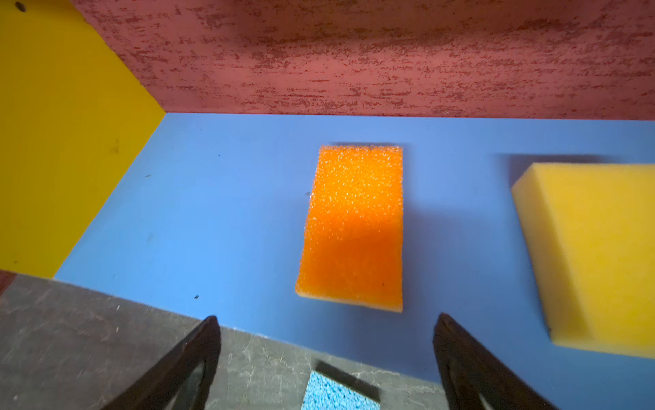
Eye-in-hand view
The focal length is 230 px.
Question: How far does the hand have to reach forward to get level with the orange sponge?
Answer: 3.1 inches

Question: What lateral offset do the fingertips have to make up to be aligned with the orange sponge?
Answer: Right 1.0 inches

